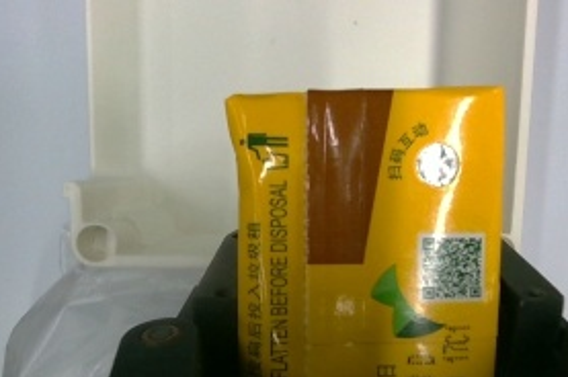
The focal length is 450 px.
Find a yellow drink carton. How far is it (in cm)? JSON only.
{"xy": [366, 285], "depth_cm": 7.1}
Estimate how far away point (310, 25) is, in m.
0.258
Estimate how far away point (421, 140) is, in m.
0.069
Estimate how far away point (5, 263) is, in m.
0.262
